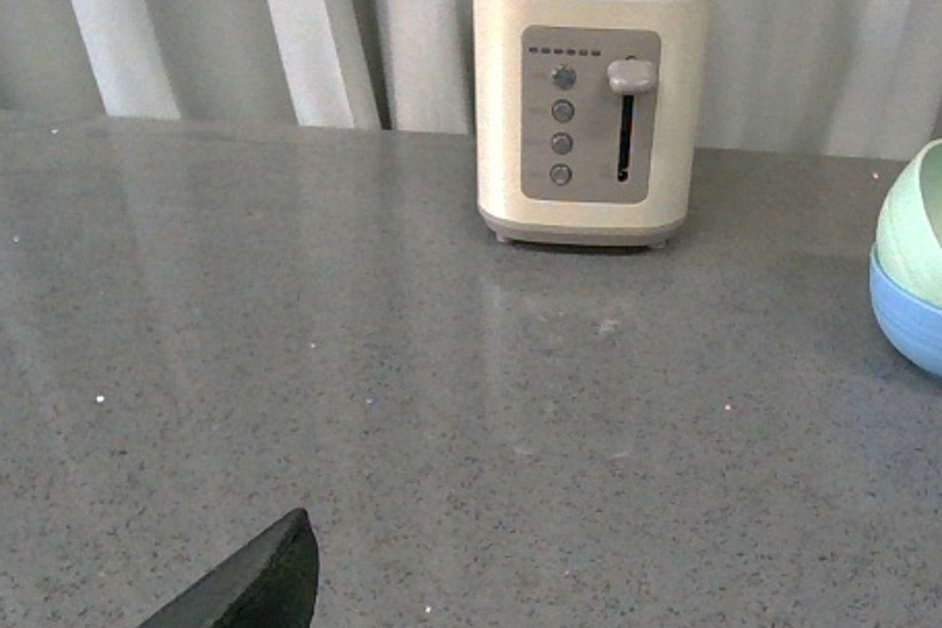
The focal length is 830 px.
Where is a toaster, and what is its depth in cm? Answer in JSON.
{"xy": [591, 23], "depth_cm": 49.0}
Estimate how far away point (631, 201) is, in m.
0.551
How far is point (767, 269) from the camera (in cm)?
57.6
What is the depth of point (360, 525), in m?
0.349
